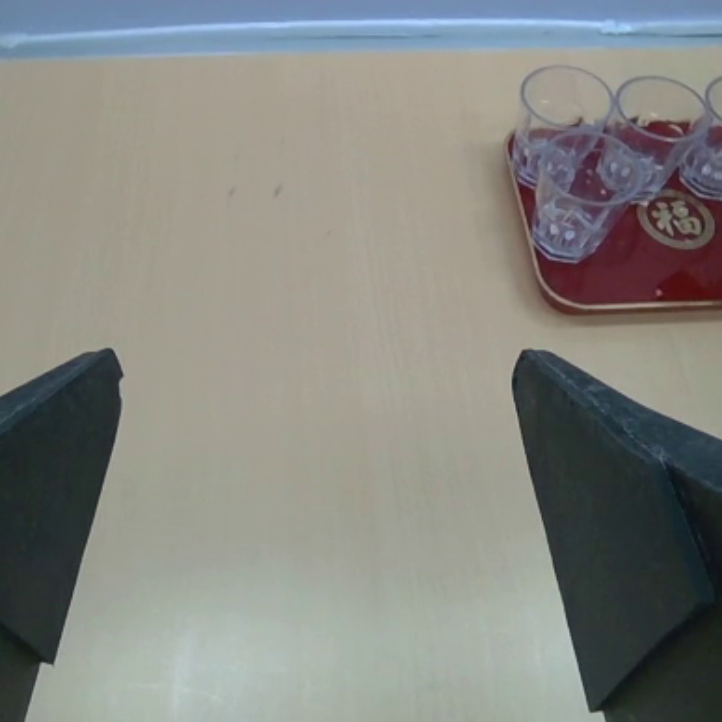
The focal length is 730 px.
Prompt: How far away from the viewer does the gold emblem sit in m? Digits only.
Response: 0.524

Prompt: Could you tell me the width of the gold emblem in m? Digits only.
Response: 0.050

